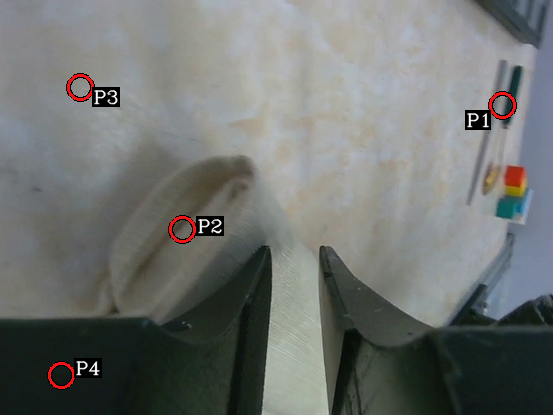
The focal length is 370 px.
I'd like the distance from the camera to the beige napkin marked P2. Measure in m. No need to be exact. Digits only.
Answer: 0.16
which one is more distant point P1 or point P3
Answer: point P1
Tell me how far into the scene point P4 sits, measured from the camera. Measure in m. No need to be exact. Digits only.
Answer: 0.03
